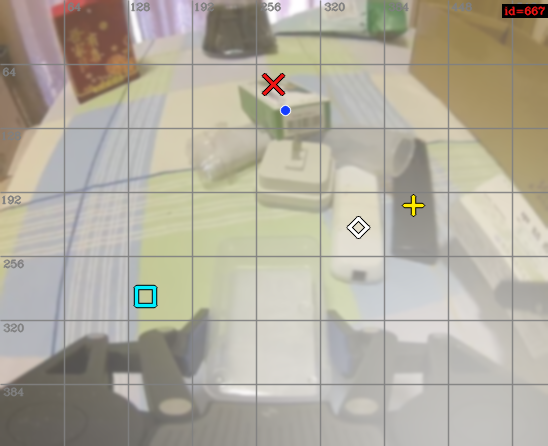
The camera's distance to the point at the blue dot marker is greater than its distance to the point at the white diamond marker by 0.037 m.
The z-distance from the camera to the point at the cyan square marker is 0.205 m.
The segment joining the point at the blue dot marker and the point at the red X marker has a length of 0.081 m.
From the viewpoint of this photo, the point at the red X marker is 0.320 m away.
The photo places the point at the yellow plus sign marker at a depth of 0.245 m.
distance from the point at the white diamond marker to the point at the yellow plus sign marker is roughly 0.062 m
